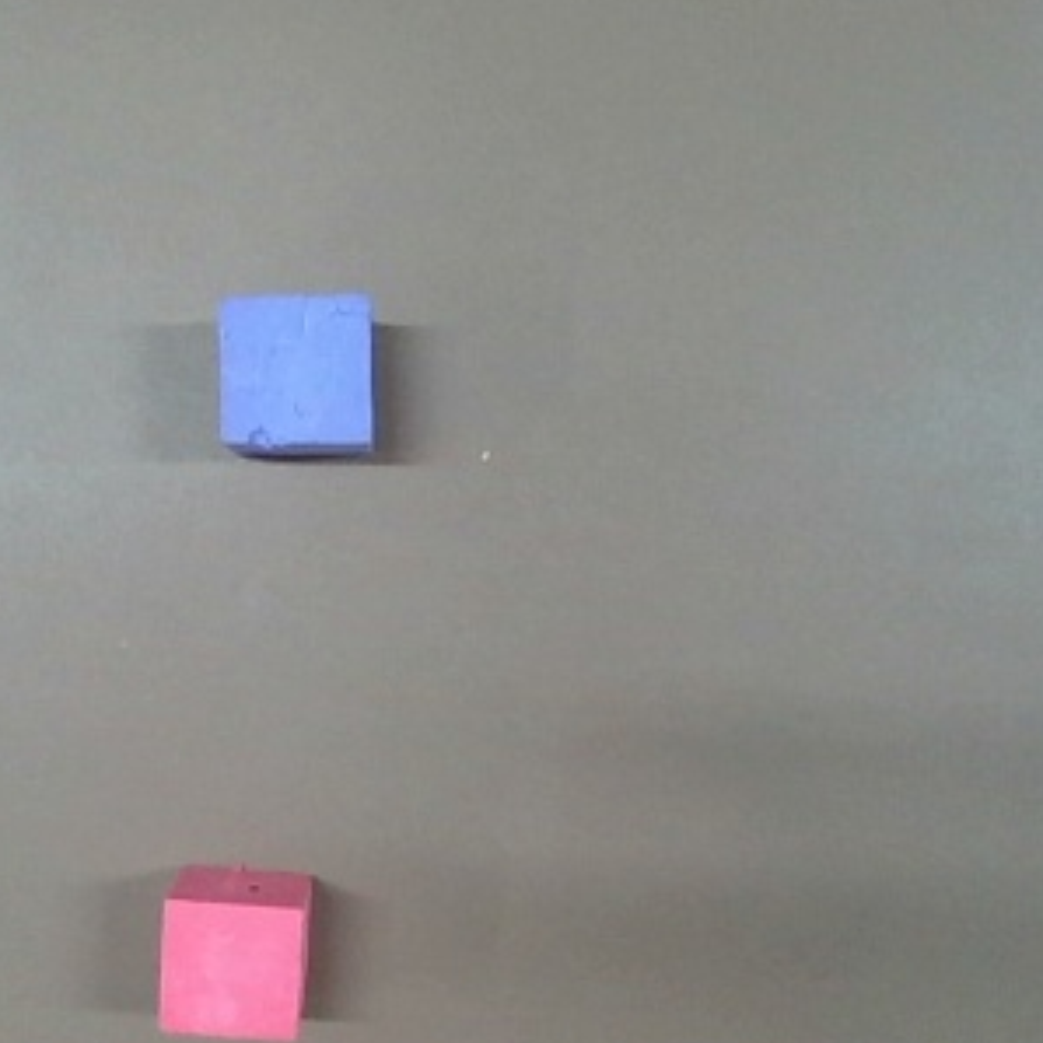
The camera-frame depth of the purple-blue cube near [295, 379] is 21 inches.
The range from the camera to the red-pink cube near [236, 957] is 23 inches.
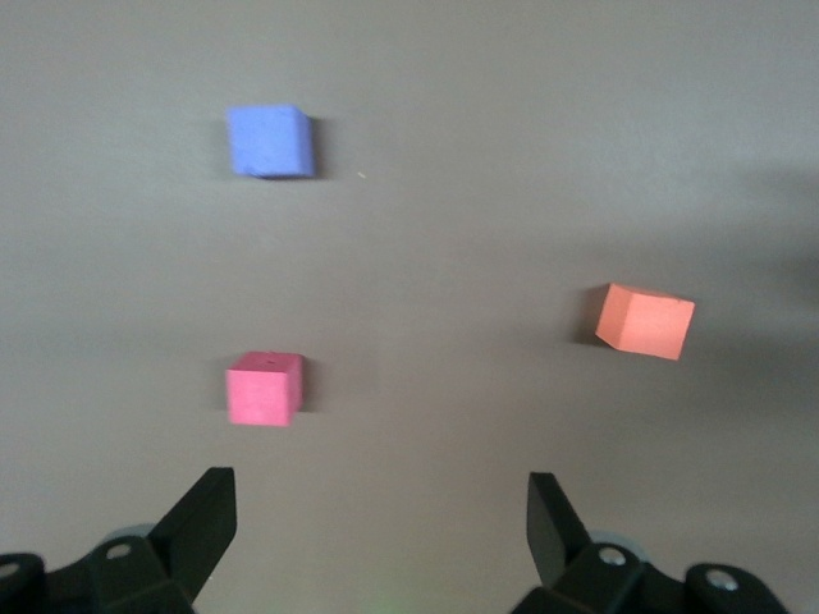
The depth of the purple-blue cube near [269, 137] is 17 inches.
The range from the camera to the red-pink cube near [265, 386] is 20 inches.
